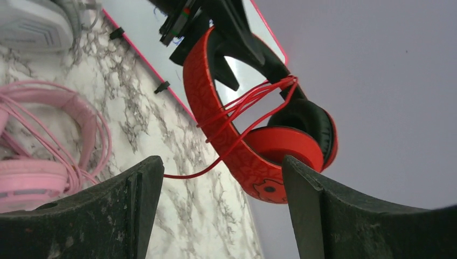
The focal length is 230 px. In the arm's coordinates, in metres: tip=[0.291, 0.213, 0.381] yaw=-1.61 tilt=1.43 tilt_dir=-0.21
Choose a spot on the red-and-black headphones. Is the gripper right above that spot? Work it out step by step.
Red-and-black headphones: at (299, 134)
Going straight down, the gripper lands at: (52, 214)
Gap right in the image ≈ 0.066 m
Gap up in the image ≈ 0.034 m
Image right, in the arm's axes = (cos(yaw), sin(yaw)) = (cos(-1.61), sin(-1.61)) = (-0.039, -0.999)
Image up, in the arm's axes = (-sin(yaw), cos(yaw)) = (0.999, -0.039)
Move = gap right × image right + gap up × image up = 0.066 × (-0.039, -0.999) + 0.034 × (0.999, -0.039) = (0.031, -0.067) m
New position = tip + move = (0.291, 0.213) + (0.031, -0.067) = (0.322, 0.146) m
Length of the move = √(0.031² + (-0.067)²) = 0.074 m
Lined up (within 0.02 m)? 0.074 ≥ 0.02, so no
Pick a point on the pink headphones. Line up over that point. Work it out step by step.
Pink headphones: at (35, 179)
Going straight down, the gripper lands at: (52, 214)
Gap right in the image ≈ -0.050 m
Gap up in the image ≈ 0.026 m
Image right, in the arm's axes = (cos(yaw), sin(yaw)) = (cos(-1.61), sin(-1.61)) = (-0.039, -0.999)
Image up, in the arm's axes = (-sin(yaw), cos(yaw)) = (0.999, -0.039)
Move = gap right × image right + gap up × image up = -0.050 × (-0.039, -0.999) + 0.026 × (0.999, -0.039) = (0.028, 0.049) m
New position = tip + move = (0.291, 0.213) + (0.028, 0.049) = (0.319, 0.262) m
Length of the move = √(0.028² + 0.049²) = 0.056 m
Already lined up (within 0.02 m)? 0.056 ≥ 0.02, so no
